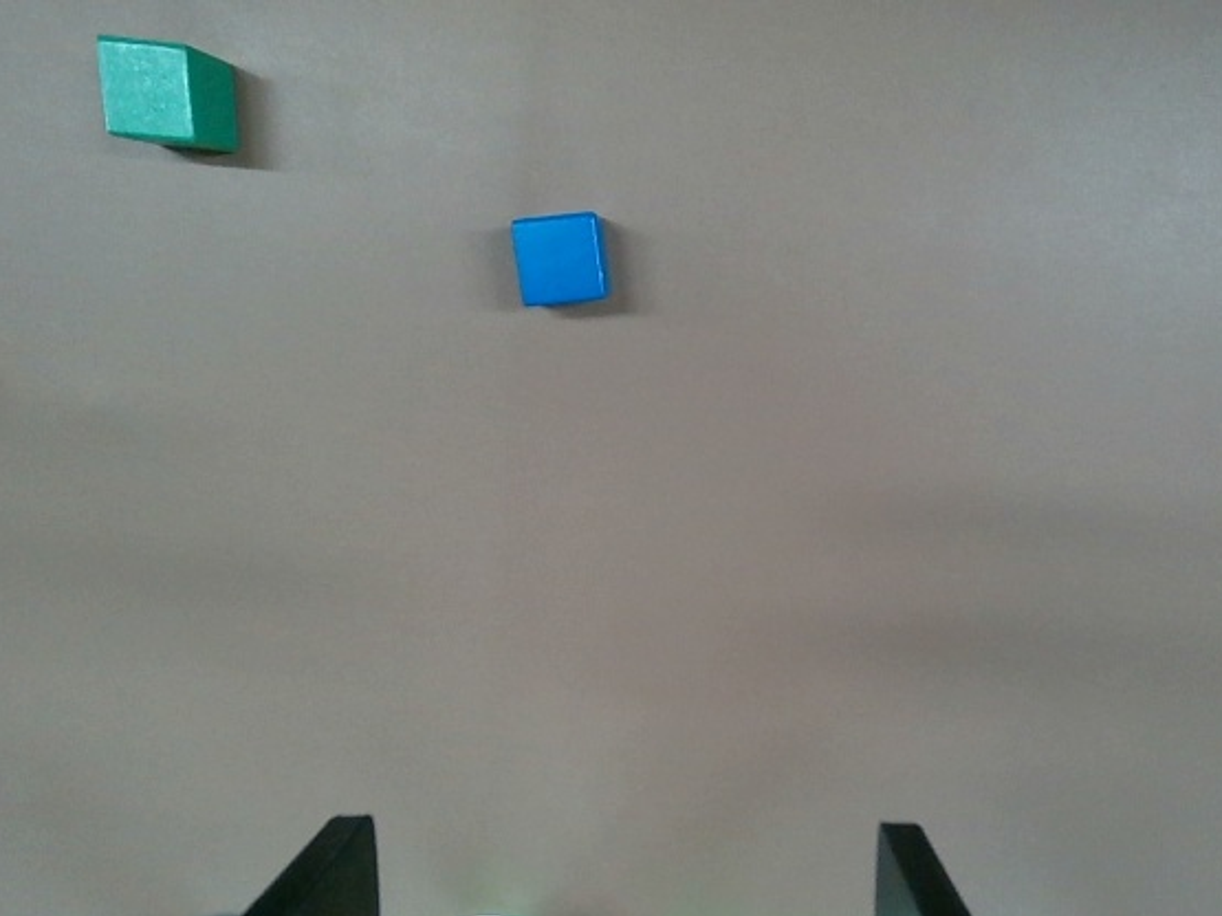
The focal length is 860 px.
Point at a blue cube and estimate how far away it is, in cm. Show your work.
Position in the image: (562, 260)
Edges: (556, 214), (566, 304)
Apparent span = sqrt((566 - 556)**2 + (304 - 214)**2) = 91 px
Actual span ~ 5.0 cm
Depth = focal length * actual span / apparent span = 860 * 5.0 / 91 = 47.3 cm
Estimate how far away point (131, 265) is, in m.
0.537
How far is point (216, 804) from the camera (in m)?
0.660
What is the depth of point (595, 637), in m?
0.622
